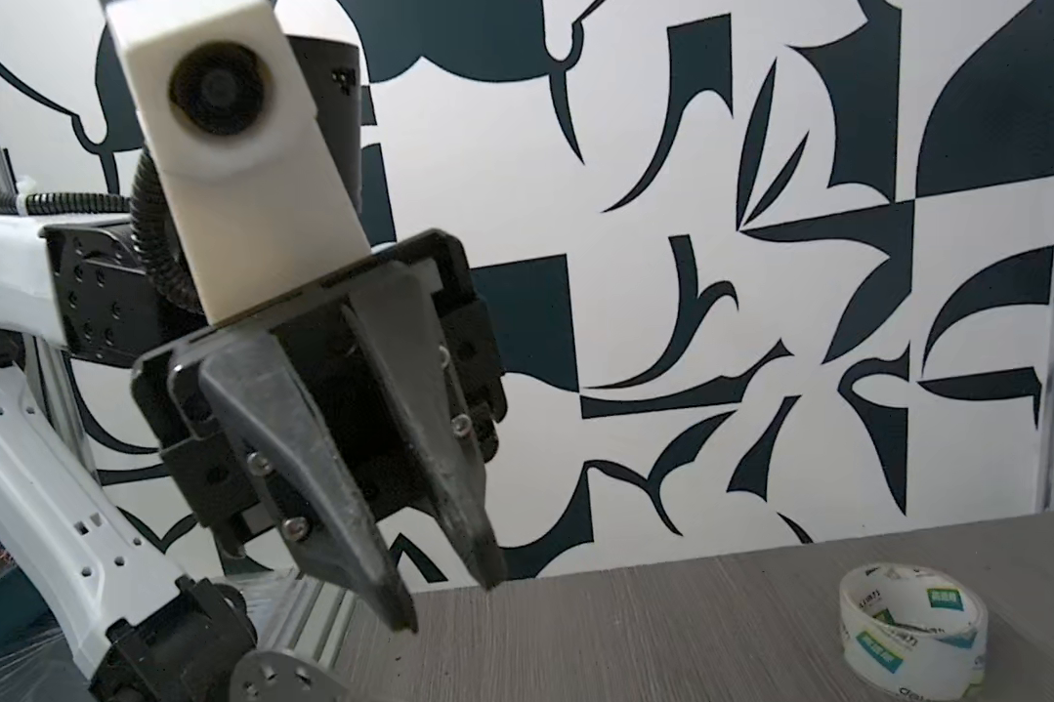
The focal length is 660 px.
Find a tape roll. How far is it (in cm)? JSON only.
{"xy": [926, 646], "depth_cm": 43.2}
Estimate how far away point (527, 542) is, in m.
0.74
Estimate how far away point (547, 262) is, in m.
0.65
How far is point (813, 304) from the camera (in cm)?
64.9
